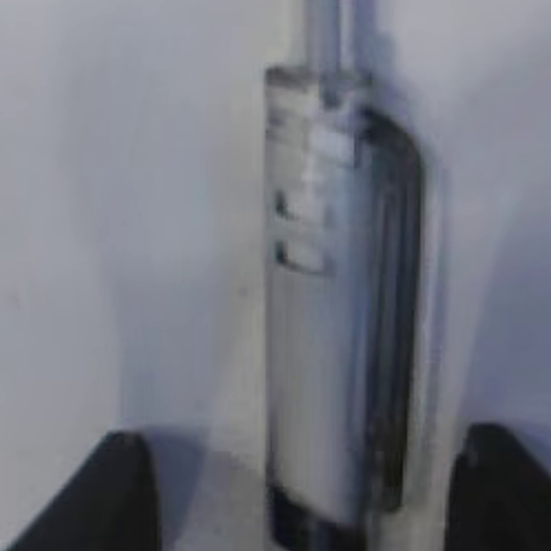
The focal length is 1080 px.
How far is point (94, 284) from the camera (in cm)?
11.8
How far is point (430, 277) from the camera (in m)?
0.114
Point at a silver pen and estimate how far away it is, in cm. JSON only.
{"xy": [341, 169], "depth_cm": 10.4}
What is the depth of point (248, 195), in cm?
11.4
